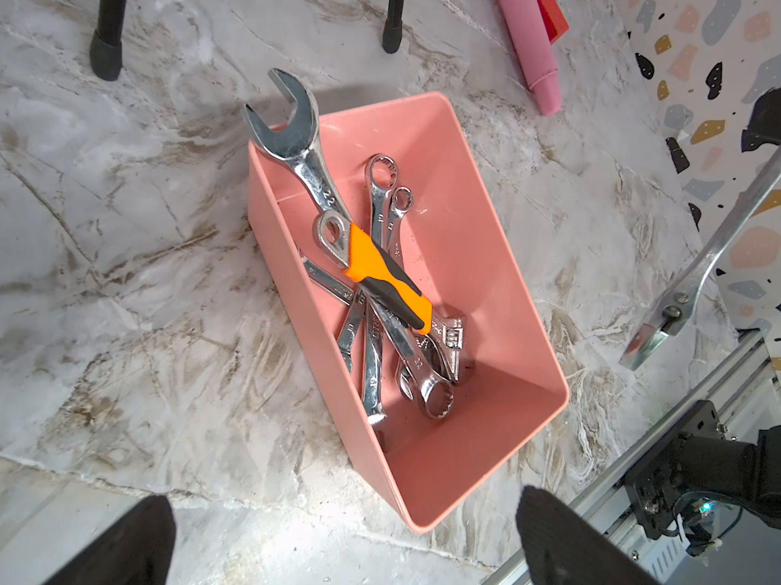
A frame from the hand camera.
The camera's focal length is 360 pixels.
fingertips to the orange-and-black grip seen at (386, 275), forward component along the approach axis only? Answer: Around 14.2 cm
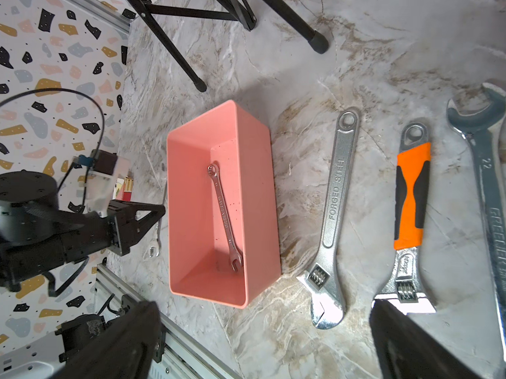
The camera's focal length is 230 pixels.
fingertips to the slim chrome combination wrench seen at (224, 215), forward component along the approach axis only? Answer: Around 26.0 cm
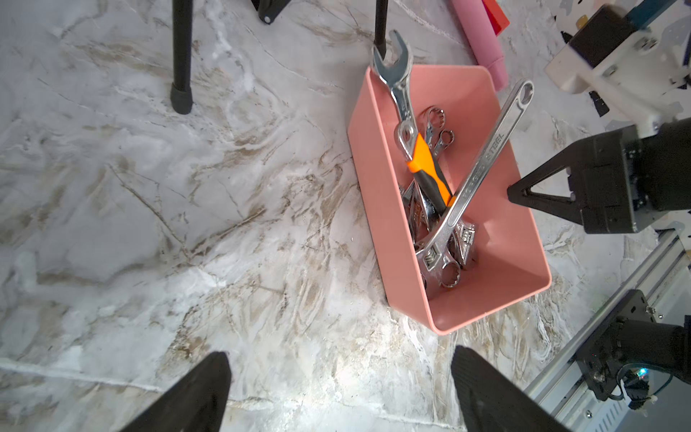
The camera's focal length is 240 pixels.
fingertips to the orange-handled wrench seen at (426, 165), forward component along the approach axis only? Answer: Around 16.3 cm
